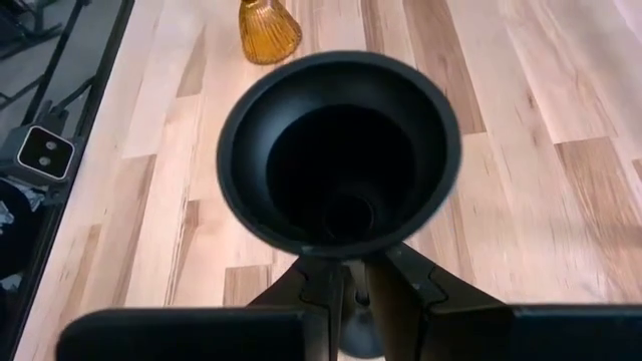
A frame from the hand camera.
the spot at (307,271) depth (from camera) ... 7.1 centimetres
estimated depth of the spot at (627,163) ... 23.2 centimetres
the spot at (58,283) camera depth ... 29.1 centimetres
camera depth of the spot at (152,178) ... 31.8 centimetres
the spot at (541,51) range from camera ... 28.6 centimetres
